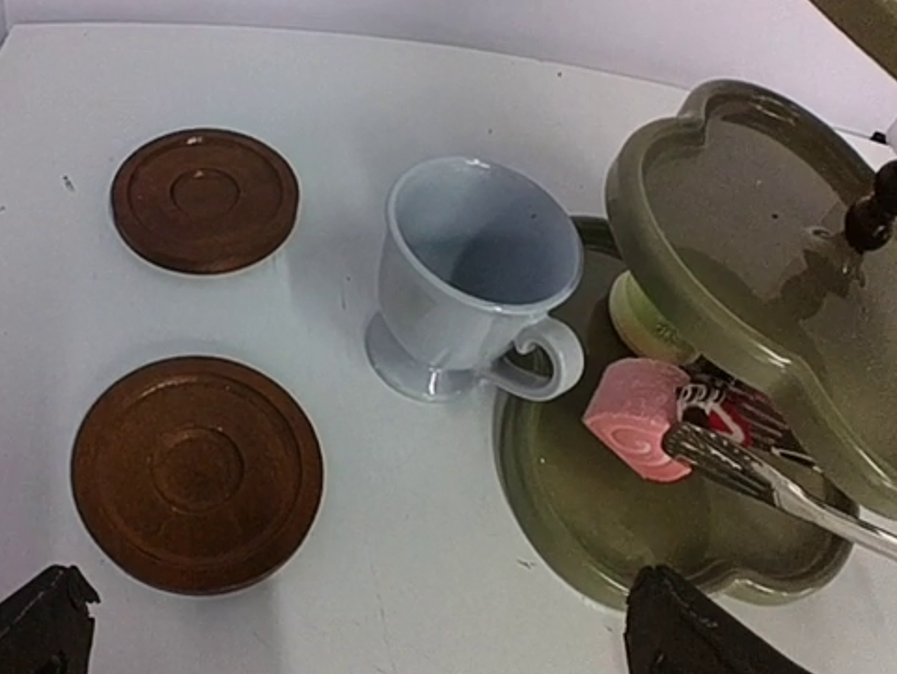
To get the pink cake out of the picture by the longest sideways route, do I slide it left or right?
left
If a tool sweeps the pink cake leftward in the camera image, does the pink cake get closer to the pale blue cup?
yes
